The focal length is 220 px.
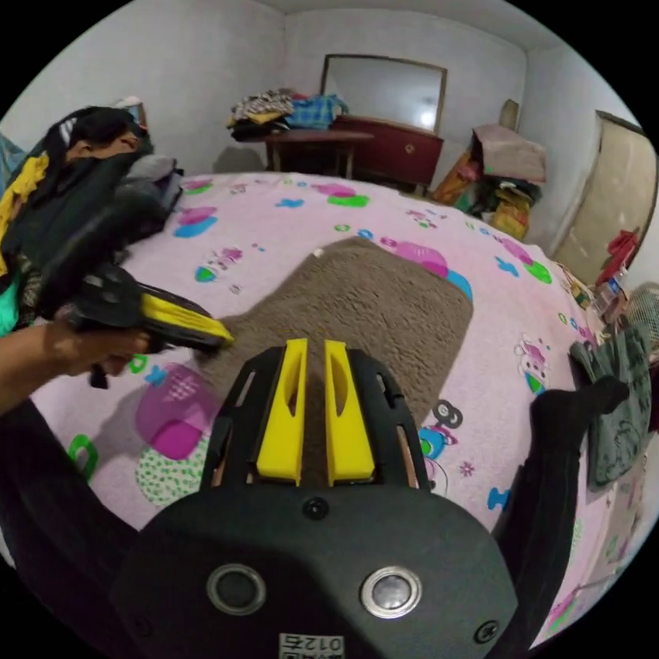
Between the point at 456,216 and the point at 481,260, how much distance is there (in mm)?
265

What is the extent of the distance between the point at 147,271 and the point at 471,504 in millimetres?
773

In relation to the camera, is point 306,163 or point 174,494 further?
point 306,163

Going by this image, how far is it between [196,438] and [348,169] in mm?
2192

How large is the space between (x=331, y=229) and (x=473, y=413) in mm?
490

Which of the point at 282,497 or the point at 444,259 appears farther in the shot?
the point at 444,259

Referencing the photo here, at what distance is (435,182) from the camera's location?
101.76 inches

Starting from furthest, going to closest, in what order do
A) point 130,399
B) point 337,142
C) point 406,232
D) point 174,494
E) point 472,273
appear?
point 337,142
point 406,232
point 472,273
point 130,399
point 174,494

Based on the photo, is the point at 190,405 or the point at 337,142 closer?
the point at 190,405

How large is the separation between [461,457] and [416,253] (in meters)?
0.428

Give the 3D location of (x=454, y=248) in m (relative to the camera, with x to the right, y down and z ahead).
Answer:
(0.339, -0.218, 0.516)

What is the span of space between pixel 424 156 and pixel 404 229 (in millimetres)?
2661

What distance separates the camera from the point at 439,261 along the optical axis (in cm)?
47.0

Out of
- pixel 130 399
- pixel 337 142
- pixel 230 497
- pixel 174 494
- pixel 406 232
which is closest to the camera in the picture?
pixel 230 497

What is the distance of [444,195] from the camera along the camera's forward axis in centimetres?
247.2

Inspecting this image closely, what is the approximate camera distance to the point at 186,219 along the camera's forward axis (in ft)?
1.868

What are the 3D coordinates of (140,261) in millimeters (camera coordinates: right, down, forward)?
(-512, -192, 439)

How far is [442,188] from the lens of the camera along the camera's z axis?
2.486m

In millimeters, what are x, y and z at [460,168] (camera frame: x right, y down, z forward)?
(1511, -1821, 1836)

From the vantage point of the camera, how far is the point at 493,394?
11.12 inches

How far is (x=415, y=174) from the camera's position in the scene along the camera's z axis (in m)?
2.324

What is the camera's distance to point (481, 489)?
20.1cm

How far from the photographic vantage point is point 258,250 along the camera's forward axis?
452mm
